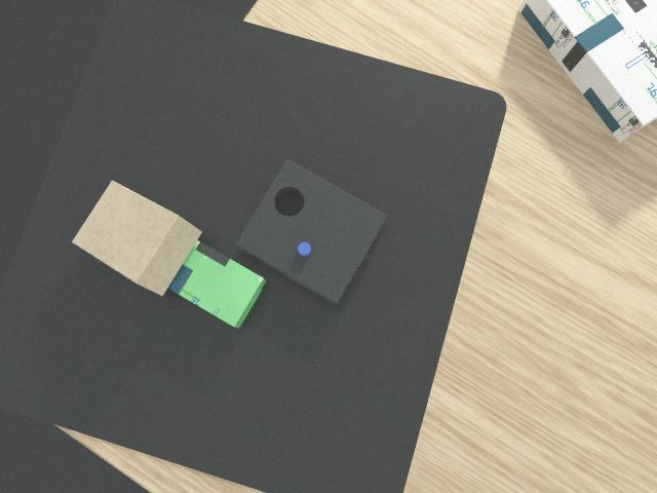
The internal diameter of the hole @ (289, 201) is 2.4 cm.
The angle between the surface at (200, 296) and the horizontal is 0°.
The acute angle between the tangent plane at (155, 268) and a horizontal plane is 66°.
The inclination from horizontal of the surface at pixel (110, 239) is 24°.
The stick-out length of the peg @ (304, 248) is 0.7 cm.
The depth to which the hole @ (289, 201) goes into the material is 1.3 cm.
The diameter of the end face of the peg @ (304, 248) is 1.0 cm.
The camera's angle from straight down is 10°.
